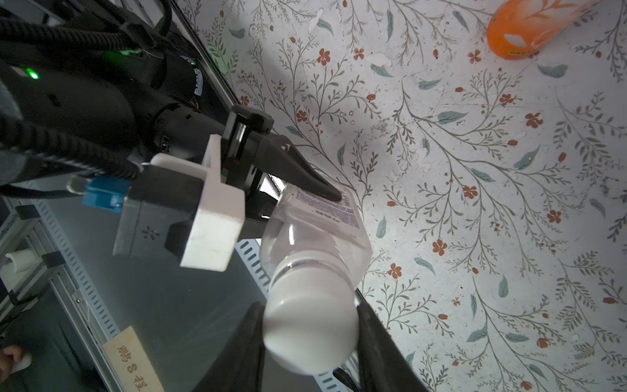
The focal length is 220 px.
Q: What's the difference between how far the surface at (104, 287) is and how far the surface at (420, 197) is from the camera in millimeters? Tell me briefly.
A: 167 mm, approximately.
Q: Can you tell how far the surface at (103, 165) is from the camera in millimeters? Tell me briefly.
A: Somewhere near 93 mm.
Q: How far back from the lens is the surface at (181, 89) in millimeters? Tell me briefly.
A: Close to 308 mm.
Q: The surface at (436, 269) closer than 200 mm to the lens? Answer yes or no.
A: No
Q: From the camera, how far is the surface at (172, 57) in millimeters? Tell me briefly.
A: 293 mm or so.
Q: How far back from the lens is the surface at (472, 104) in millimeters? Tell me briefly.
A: The depth is 258 mm.
